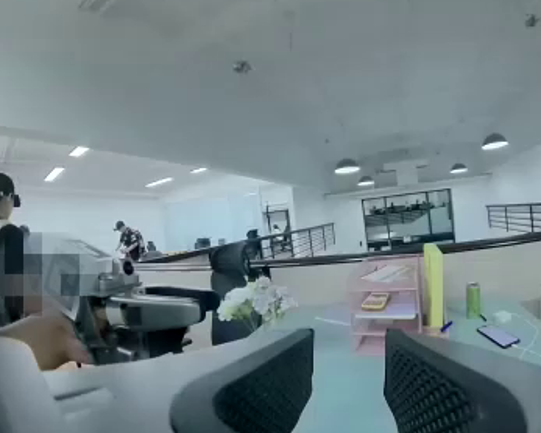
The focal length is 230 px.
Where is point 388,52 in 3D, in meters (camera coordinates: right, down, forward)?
(1.488, -2.352, 2.586)

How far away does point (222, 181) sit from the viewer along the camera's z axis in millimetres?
6342

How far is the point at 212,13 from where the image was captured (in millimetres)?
2107

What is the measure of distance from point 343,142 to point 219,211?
3.478m

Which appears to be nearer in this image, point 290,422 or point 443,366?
point 443,366

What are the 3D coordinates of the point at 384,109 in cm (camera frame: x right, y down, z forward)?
(209.2, -212.6, 393.9)

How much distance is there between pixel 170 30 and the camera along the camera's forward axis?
2.221 metres

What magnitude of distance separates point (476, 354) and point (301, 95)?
4.046 metres

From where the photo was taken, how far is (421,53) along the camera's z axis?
2481mm

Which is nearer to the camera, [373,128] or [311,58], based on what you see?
[311,58]

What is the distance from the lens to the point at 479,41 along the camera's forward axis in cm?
194.1

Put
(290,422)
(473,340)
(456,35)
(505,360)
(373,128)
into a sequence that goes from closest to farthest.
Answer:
(505,360) → (290,422) → (473,340) → (456,35) → (373,128)

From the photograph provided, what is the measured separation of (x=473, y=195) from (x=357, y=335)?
296.51 inches

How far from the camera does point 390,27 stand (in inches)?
86.36

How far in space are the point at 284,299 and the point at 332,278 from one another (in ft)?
1.880

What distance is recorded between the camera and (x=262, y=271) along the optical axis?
1.397 metres

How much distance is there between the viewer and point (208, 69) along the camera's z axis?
9.264ft

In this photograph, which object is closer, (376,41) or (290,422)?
(290,422)

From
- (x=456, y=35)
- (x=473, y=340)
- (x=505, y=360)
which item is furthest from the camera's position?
(x=456, y=35)

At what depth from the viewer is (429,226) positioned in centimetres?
605.5

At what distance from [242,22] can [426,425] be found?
3.134 m

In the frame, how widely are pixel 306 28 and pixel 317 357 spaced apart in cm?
318.4

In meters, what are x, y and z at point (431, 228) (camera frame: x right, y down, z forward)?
(4.849, 0.383, 6.039)
